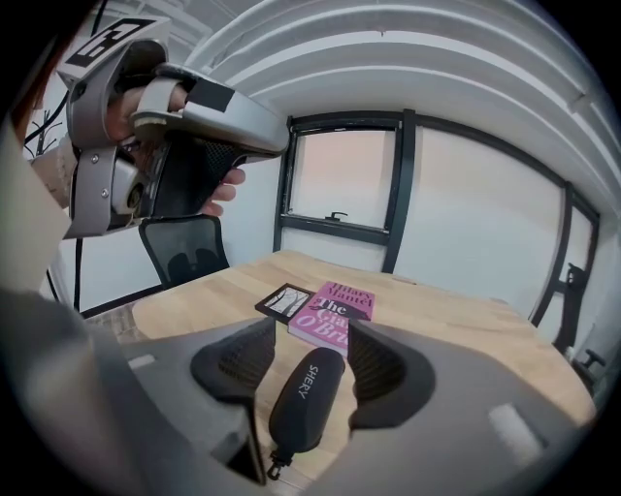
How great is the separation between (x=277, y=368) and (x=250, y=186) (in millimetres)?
1085

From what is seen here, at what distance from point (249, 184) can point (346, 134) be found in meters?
0.823

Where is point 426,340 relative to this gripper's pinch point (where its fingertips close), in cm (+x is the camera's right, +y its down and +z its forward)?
(6.9, -0.2, -4.7)

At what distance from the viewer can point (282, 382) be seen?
0.606ft

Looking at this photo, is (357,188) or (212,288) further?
(357,188)

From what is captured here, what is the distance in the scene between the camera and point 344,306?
0.365 metres

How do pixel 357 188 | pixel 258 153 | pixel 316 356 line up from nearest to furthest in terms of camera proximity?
pixel 258 153 < pixel 316 356 < pixel 357 188

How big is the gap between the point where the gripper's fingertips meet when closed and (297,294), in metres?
0.348

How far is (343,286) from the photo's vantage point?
1.559 feet

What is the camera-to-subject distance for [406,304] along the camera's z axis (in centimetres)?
43.8

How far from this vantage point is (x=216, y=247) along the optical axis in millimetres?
895

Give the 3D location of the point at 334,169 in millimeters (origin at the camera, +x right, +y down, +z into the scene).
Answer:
(165, -597, 1039)

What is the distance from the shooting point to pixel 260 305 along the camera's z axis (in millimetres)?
357

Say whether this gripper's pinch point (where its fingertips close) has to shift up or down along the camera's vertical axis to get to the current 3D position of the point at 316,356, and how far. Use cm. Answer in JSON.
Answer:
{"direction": "down", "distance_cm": 11.3}

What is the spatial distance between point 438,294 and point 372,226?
62.8 cm

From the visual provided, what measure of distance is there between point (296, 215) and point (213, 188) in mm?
1137

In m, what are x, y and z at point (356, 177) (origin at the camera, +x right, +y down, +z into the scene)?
(0.320, -0.506, 0.989)

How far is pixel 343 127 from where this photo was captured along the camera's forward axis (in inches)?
35.20

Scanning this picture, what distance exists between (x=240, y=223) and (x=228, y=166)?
45.07 inches

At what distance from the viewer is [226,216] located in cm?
116.5

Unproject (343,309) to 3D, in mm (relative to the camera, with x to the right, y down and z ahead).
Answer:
(80, 160, 353)

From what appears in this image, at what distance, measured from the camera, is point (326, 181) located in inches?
42.72

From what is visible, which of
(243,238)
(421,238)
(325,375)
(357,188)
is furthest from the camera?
(243,238)

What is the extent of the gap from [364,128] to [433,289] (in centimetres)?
110.0

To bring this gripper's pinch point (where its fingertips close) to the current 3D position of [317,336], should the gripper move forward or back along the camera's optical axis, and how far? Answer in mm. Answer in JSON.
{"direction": "forward", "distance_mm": 155}

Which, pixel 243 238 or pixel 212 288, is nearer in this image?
pixel 212 288

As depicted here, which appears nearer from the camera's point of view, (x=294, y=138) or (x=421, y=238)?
(x=421, y=238)
